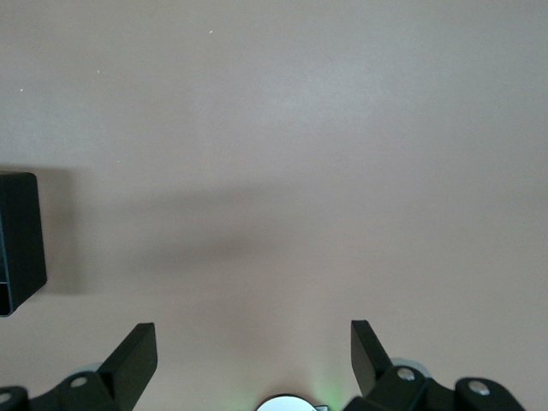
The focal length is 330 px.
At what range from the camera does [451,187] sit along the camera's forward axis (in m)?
0.61

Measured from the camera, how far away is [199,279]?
0.65 meters

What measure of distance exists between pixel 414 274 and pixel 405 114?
11.97 inches

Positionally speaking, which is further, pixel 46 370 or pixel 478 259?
pixel 46 370

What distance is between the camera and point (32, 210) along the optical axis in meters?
0.59

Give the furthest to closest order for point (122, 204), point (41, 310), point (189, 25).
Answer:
point (41, 310) > point (122, 204) > point (189, 25)

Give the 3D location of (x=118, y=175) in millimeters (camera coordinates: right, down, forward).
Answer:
(-289, -57, 605)

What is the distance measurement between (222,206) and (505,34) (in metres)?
0.57

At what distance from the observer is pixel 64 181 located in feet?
1.99

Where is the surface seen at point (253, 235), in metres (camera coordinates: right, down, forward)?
(-0.044, 0.055, 0.628)

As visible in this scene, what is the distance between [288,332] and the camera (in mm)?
670

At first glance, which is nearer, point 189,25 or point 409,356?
point 189,25

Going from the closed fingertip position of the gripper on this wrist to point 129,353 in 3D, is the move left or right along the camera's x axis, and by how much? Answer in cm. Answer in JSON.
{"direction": "left", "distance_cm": 4.4}

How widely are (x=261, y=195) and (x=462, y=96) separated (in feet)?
1.29

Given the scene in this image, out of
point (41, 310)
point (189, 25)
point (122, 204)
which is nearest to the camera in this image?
point (189, 25)

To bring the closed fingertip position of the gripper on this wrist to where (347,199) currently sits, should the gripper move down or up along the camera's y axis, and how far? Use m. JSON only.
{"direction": "up", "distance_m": 0.074}

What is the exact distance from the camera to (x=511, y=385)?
0.69 meters

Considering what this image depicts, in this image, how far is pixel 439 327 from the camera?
0.67 meters

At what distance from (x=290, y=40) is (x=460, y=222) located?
451 millimetres

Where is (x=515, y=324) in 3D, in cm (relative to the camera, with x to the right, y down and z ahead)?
(48.3, 23.7, 66.4)

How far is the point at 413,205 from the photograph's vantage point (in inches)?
24.17

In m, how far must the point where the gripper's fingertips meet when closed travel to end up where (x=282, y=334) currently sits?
0.55

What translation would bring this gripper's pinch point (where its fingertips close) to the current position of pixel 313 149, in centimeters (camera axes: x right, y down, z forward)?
(7.8, -16.2, 43.0)

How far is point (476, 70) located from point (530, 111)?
4.86 inches

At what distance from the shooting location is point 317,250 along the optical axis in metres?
0.63

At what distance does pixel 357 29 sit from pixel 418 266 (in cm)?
44.5

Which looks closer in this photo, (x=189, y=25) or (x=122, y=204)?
(x=189, y=25)
